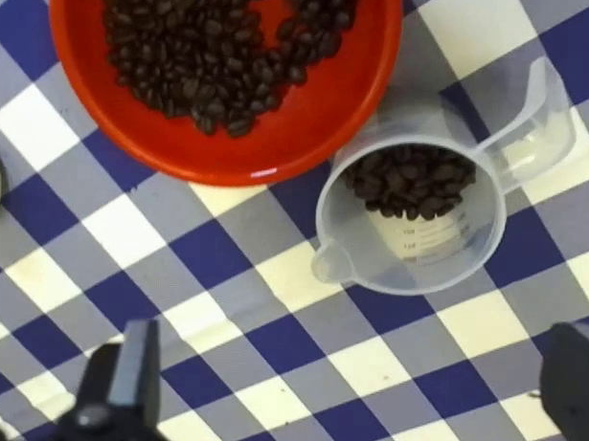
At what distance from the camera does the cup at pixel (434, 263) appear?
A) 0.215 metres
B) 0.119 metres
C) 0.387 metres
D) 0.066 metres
C

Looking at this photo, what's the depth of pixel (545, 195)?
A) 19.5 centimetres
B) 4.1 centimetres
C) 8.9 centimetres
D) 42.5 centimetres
D

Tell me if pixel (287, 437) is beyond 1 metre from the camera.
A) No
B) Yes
A

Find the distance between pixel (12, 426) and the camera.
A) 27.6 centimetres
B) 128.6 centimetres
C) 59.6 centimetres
C

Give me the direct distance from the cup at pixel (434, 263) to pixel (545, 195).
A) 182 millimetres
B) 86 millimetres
B

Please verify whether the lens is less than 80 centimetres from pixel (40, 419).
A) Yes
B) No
A

